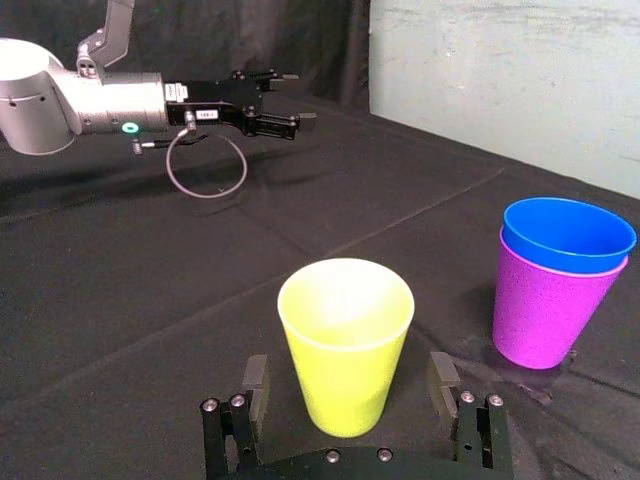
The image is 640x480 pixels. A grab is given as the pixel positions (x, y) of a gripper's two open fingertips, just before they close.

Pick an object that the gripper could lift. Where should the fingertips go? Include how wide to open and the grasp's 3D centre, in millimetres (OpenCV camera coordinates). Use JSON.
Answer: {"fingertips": [[263, 339], [429, 343]], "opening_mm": 84, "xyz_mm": [11, 48, 200]}

